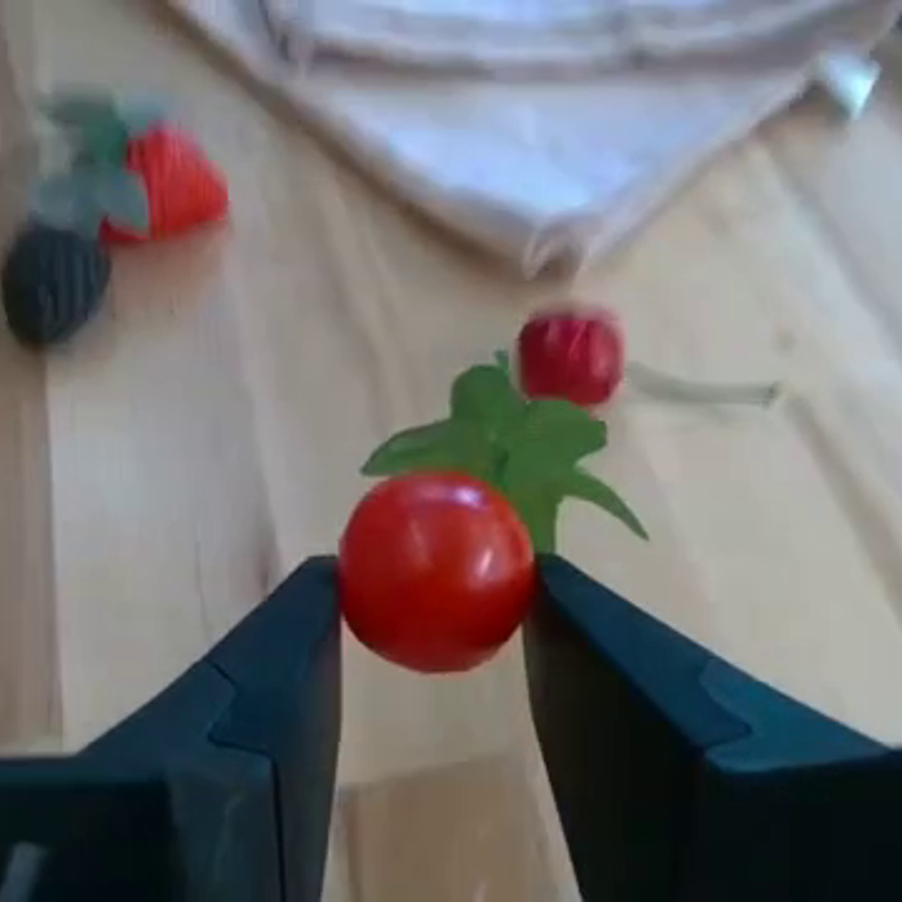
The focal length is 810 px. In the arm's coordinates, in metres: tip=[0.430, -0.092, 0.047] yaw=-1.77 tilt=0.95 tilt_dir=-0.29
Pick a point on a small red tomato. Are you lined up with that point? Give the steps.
Small red tomato: at (437, 572)
Going straight down, the gripper lands at: (445, 592)
Gap right in the picture ≈ -0.004 m
Gap up in the picture ≈ -0.005 m, after correcting for the viewing angle (in raw pixels, the point is above the landing spot)
Picture right, in the arm's axes = (cos(yaw), sin(yaw)) = (cos(-1.77), sin(-1.77)) = (-0.198, -0.980)
Picture up, in the arm's axes = (-sin(yaw), cos(yaw)) = (0.980, -0.198)
Move = gap right * picture right + gap up * picture up = -0.004 * (-0.198, -0.980) + (-0.005) * (0.980, -0.198) = (-0.004, 0.005) m
Target = tip + move = (0.430, -0.092) + (-0.004, 0.005) = (0.426, -0.087) m
Length of the move = sqrt((-0.004)^2 + 0.005^2) = 0.006 m
Lined up (within 0.02 m)? 0.006 < 0.02, so yes
